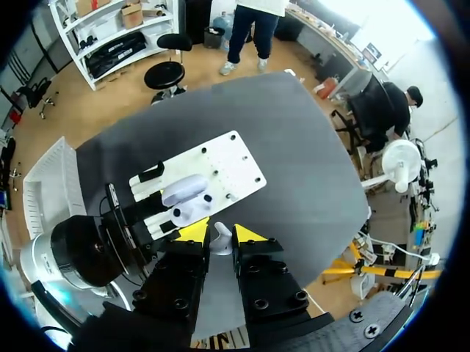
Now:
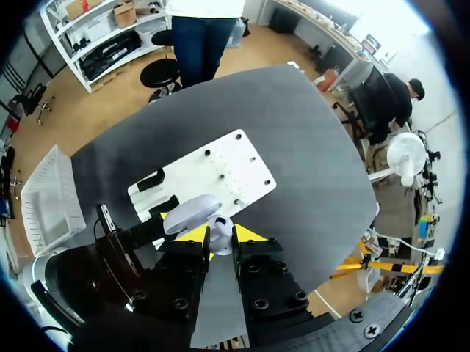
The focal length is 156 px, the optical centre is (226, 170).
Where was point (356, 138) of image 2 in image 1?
[353, 146]
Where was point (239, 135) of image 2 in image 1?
[234, 136]
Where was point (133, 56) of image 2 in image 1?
[138, 56]
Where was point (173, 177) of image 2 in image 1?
[172, 171]
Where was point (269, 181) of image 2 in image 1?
[259, 179]
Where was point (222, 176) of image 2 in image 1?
[216, 172]
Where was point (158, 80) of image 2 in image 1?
[161, 82]
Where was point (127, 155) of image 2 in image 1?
[130, 150]
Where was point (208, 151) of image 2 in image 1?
[204, 149]
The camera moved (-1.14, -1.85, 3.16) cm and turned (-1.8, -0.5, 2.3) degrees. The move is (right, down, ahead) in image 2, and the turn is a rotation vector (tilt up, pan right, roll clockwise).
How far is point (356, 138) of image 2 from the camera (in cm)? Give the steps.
Match in image 1: (353, 146)
Lens distortion: too large to triangulate
Estimated depth: about 136.2 cm
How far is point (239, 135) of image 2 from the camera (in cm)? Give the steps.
Match in image 1: (234, 136)
Lens distortion: small
With the camera's turn undone = (234, 136) rotated by (1.8, 0.5, -2.3) degrees = (234, 130)
Parallax in x = 234 - 239 = -5 px, too small to triangulate
Estimated depth: about 34.8 cm
